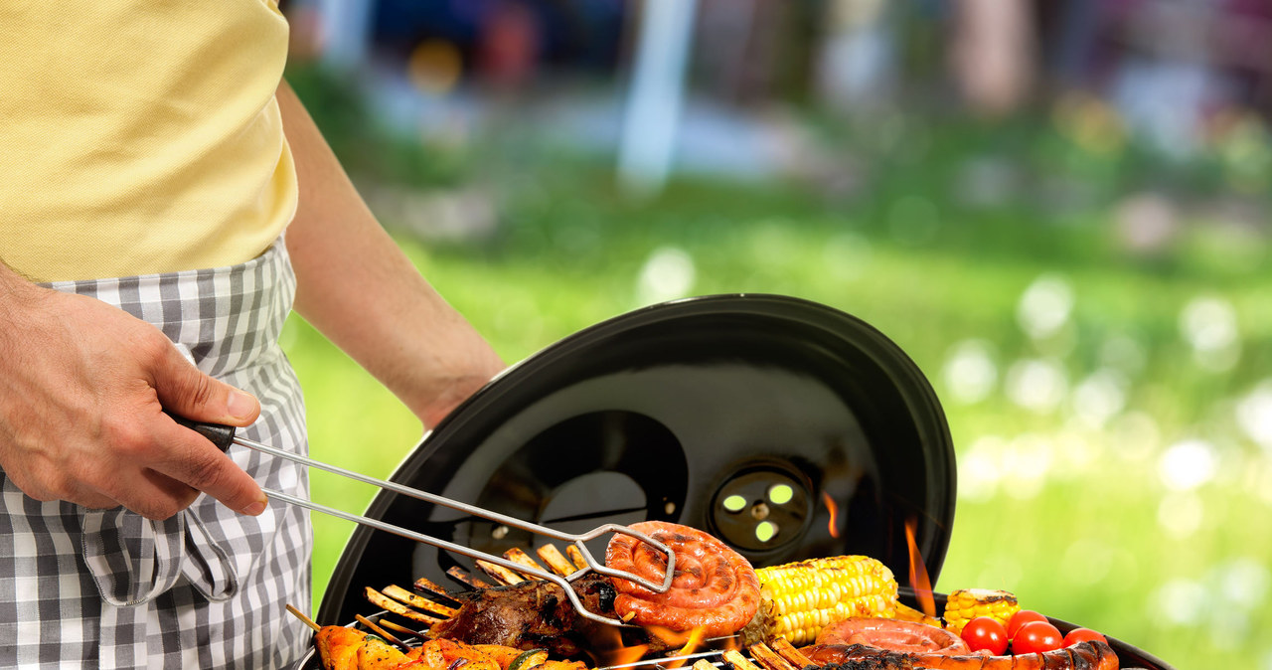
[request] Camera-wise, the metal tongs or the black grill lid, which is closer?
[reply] the metal tongs
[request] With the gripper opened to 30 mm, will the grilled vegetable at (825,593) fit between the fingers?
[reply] nope
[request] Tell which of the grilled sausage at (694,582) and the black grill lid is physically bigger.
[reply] the black grill lid
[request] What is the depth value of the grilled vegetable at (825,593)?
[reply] 1091 mm
